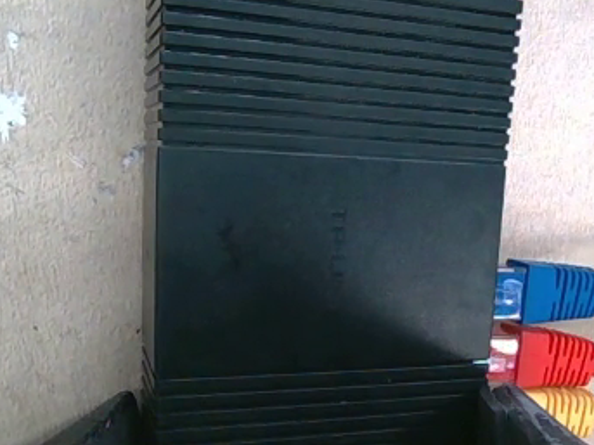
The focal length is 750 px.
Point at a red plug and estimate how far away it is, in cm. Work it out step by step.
Location: (541, 357)
Edge pixels: (539, 387), (547, 329)
Span in pixels = sqrt((547 - 539)^2 + (387 - 329)^2) = 59 px
Real span ≈ 1.3 cm
Distance = focal length * real span / span in pixels = 750 * 1.3 / 59 = 16.5 cm
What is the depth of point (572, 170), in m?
0.193
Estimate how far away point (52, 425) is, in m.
0.144
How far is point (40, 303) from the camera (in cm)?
14.0
